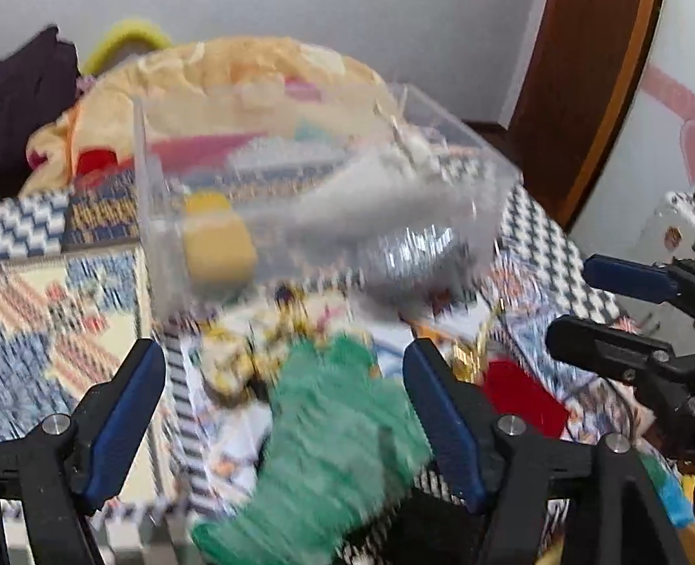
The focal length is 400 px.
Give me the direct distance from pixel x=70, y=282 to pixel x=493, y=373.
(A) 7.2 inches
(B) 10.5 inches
(B) 10.5 inches
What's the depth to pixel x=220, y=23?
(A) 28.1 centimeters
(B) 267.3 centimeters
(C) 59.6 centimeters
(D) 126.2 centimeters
(D) 126.2 centimeters
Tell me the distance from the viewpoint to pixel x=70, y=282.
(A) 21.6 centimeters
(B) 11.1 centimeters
(A) 21.6 centimeters
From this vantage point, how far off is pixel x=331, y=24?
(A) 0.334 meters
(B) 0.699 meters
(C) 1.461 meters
(C) 1.461 meters
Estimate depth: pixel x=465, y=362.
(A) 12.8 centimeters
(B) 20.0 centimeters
(B) 20.0 centimeters
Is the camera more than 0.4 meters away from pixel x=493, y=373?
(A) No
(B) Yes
(A) No
